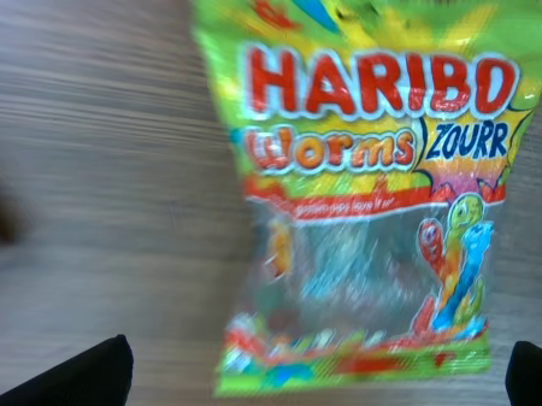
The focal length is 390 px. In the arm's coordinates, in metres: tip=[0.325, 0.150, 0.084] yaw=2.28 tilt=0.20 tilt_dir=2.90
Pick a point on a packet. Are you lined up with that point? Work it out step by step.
Packet: pixel (377, 92)
Where the gripper would land: (291, 248)
Error right in the picture ≈ 0.033 m
Error up in the picture ≈ 0.061 m
Picture right, in the arm's axes = (cos(yaw), sin(yaw)) = (cos(2.28), sin(2.28)) = (-0.651, 0.759)
Picture up, in the arm's axes = (-sin(yaw), cos(yaw)) = (-0.759, -0.651)
Move = error right * picture right + error up * picture up = 0.033 * (-0.651, 0.759) + 0.061 * (-0.759, -0.651) = (-0.068, -0.015) m
Goal = tip + move = (0.325, 0.150) + (-0.068, -0.015) = (0.257, 0.135) m
Length of the move = sqrt((-0.068)^2 + (-0.015)^2) = 0.070 m
Lined up (within 0.02 m)? 0.070 >= 0.02, so no
